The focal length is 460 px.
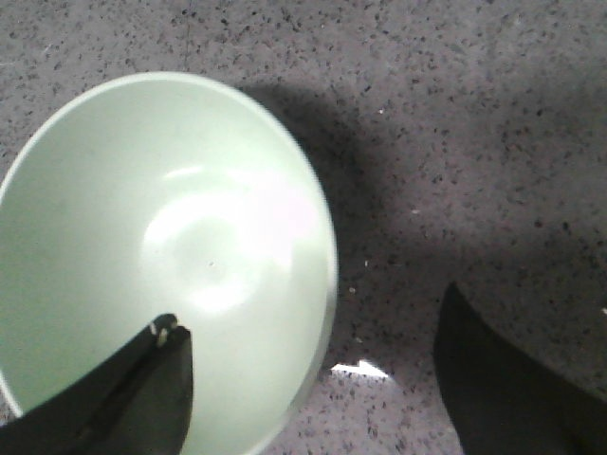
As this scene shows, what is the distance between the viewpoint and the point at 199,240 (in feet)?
0.678

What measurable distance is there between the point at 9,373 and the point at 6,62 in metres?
0.171

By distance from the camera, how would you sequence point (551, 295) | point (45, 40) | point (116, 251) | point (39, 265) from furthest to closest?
point (45, 40), point (116, 251), point (39, 265), point (551, 295)

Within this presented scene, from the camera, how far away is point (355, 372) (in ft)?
0.597

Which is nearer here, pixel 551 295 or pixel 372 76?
pixel 551 295

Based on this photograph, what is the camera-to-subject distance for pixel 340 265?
0.190m

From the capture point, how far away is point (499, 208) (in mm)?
172

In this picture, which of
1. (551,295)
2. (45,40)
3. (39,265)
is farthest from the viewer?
(45,40)

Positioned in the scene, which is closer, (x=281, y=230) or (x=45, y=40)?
(x=281, y=230)

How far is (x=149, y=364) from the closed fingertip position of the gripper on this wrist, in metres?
0.041

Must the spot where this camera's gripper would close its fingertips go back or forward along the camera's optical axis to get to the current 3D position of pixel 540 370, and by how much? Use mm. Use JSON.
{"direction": "back", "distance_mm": 34}

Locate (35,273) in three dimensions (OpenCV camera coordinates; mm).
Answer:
(-107, 22, 185)

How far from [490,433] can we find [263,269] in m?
0.121

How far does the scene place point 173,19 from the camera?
0.222 m

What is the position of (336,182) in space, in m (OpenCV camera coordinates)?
(0.012, -0.015, 0.191)

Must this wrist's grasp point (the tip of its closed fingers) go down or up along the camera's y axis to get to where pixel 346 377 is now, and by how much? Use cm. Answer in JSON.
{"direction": "down", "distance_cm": 3.1}

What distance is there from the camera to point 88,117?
0.167 meters

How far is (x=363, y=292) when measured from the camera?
0.603ft

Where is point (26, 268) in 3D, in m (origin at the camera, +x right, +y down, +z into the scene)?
(-0.109, 0.020, 0.181)

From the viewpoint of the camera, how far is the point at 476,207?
175 millimetres

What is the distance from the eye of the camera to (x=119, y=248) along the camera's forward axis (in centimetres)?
20.9

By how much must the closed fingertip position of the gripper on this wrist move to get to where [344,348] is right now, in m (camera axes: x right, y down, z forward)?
(0.014, 0.020, 0.067)

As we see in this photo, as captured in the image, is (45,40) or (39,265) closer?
(39,265)

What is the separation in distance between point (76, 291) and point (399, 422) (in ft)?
0.467

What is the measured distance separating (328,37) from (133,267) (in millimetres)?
134

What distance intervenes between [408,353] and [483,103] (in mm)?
99

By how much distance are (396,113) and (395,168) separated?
0.073ft
